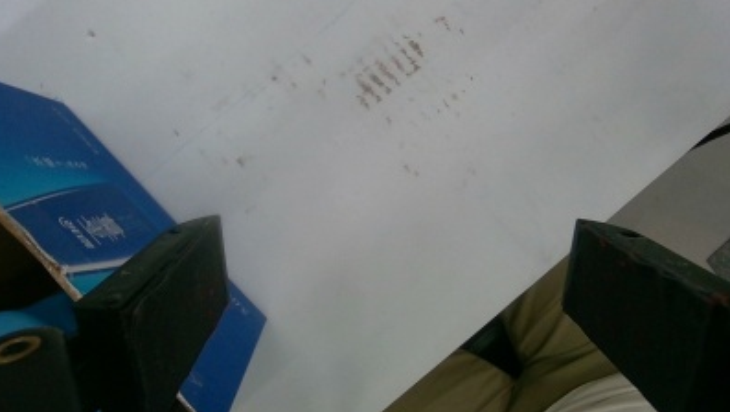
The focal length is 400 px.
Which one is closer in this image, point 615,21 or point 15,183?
point 15,183

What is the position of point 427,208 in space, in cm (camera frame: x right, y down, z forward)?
(5.5, 0.2, 35.5)

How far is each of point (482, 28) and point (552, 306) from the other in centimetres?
37.2

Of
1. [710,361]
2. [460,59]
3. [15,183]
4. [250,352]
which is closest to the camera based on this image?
[710,361]

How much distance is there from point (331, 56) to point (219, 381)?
0.851 ft

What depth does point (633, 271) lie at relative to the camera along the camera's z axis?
0.247 feet

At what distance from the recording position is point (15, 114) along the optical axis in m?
0.23

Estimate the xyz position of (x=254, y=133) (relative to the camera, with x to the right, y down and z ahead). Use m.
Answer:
(-0.093, -0.061, 0.331)

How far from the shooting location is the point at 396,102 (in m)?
0.35

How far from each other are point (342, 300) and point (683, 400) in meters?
0.29

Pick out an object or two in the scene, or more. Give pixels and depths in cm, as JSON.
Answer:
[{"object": "blue box", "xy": [78, 216], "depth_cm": 20.8}]

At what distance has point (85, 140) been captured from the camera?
0.29 m

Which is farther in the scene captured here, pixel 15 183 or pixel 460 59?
pixel 460 59

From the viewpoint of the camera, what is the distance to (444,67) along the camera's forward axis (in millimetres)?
350

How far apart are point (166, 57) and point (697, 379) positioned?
366mm

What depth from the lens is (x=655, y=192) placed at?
1.10 metres

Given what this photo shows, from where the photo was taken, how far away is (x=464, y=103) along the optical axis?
0.35 metres

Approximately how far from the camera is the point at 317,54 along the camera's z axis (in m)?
0.34
